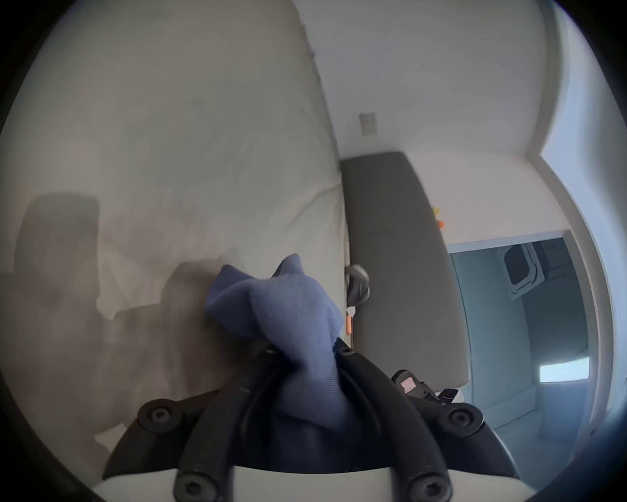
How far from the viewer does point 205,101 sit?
0.325 feet

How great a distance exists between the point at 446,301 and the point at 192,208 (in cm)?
89.1

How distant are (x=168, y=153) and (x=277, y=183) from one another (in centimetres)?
15.1

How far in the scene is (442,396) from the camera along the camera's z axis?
0.715 ft

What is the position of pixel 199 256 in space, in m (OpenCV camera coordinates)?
(-0.070, 0.003, 0.106)

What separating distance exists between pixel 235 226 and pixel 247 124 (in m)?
0.105

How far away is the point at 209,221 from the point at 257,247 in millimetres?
63

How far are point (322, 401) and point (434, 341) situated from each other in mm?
789

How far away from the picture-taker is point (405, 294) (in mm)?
760

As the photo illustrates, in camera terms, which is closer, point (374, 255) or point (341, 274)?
point (341, 274)

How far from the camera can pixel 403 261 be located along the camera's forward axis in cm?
83.7

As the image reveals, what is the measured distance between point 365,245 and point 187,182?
2.981 feet

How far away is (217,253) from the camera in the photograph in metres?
0.123

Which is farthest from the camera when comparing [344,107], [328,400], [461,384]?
[344,107]

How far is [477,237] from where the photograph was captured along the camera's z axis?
0.836 meters

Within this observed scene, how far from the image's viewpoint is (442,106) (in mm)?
868

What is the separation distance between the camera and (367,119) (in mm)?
1076

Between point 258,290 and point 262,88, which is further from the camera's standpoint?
point 262,88

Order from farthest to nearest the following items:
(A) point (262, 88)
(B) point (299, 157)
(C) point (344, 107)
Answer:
(C) point (344, 107)
(B) point (299, 157)
(A) point (262, 88)

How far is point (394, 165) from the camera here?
1204mm

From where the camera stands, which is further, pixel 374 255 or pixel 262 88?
pixel 374 255

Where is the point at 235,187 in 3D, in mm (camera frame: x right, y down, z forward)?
(-63, -52, 144)

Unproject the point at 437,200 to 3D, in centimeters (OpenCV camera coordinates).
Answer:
(77.3, -31.7, 103.2)
